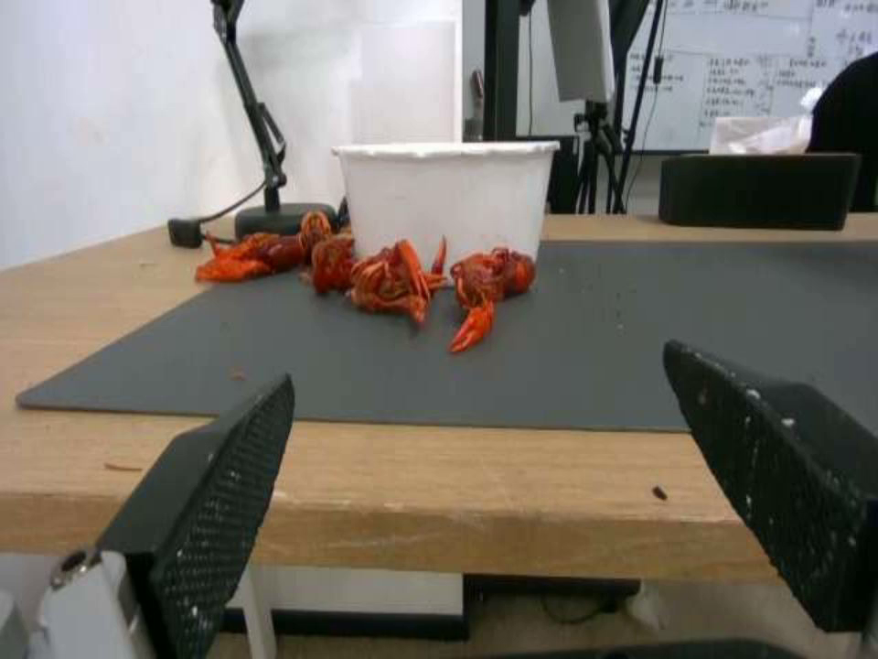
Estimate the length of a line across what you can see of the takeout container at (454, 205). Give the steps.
Real size ~ 17.8 cm
Opposite edges: (349, 207), (544, 205)
Apparent size = sqrt((544 - 349)**2 + (207 - 205)**2) = 195 px
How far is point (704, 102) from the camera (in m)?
2.38
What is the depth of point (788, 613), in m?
1.09
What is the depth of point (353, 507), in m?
0.17
